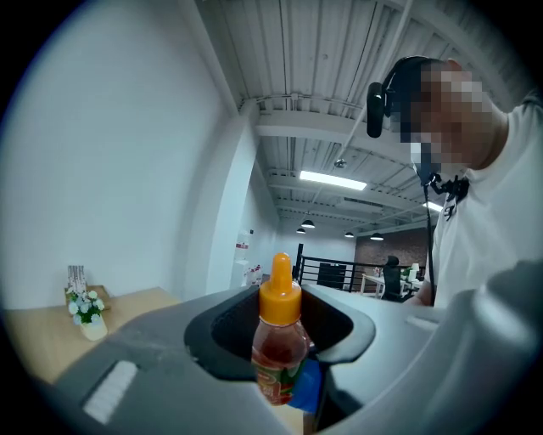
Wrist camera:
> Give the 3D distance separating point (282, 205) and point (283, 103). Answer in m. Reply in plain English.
3.48 m or so.
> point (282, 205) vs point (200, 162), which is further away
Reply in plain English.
The farther one is point (282, 205).
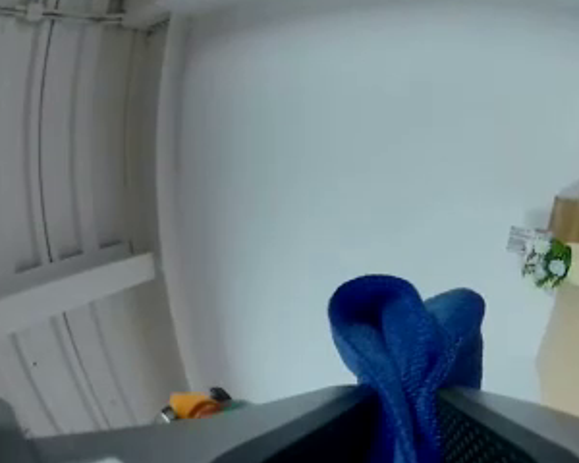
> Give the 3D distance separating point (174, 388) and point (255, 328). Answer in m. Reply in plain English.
1.13 m or so.
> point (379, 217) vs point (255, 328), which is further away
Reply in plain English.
The farther one is point (255, 328).
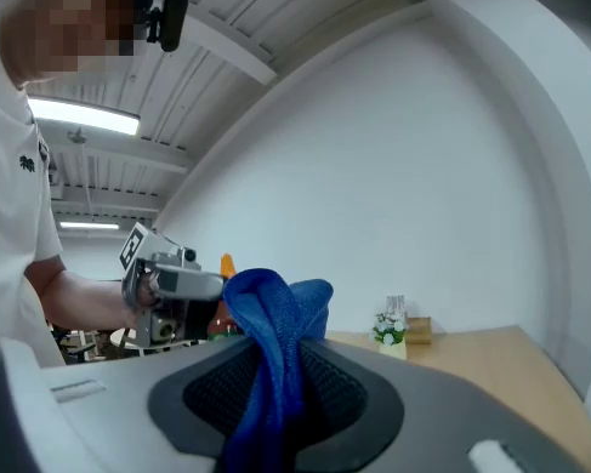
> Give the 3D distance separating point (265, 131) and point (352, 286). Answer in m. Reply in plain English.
1.40 m or so.
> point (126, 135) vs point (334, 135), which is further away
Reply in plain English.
The farther one is point (126, 135).
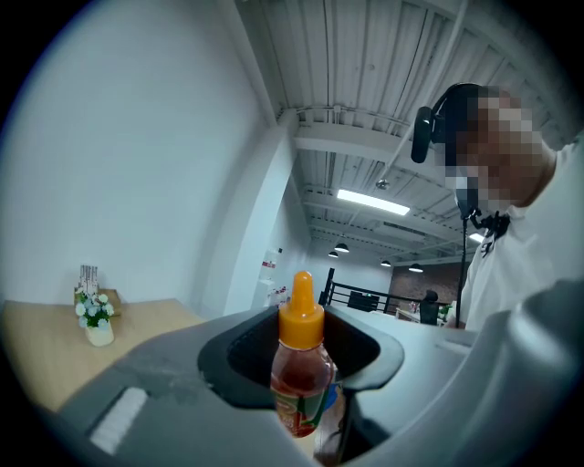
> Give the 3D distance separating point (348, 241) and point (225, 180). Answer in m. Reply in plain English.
4.70 m or so.
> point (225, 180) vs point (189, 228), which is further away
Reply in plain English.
The farther one is point (225, 180).
